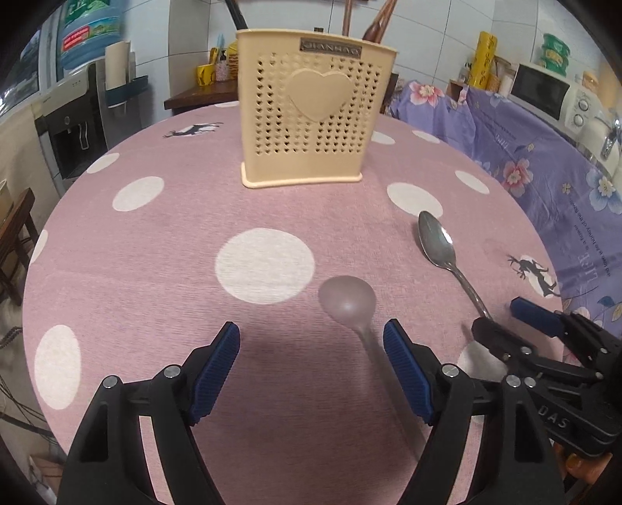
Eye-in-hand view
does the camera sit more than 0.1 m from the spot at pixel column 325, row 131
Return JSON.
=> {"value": true}
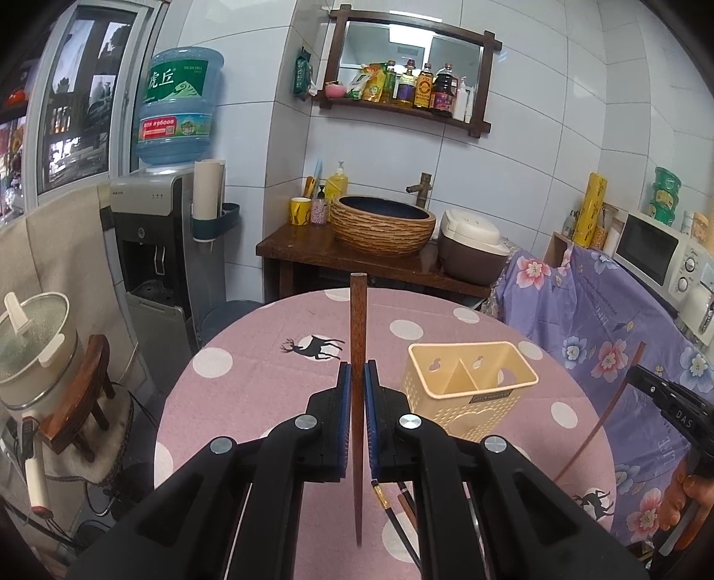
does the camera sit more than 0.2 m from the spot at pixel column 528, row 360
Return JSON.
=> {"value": true}
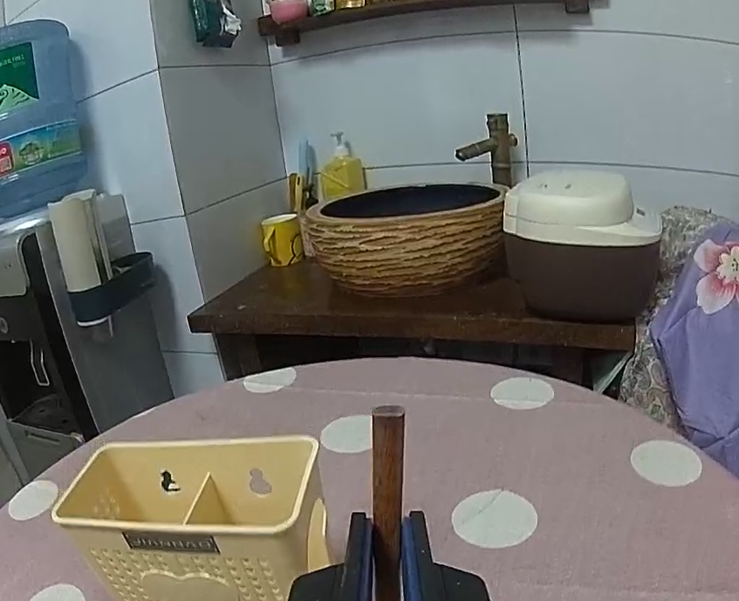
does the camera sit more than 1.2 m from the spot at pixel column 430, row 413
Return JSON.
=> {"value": false}
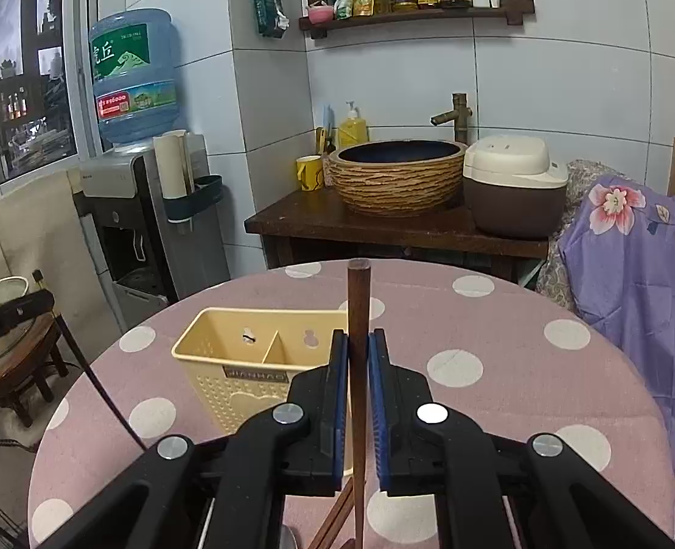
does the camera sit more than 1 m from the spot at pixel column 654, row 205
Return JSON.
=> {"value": false}
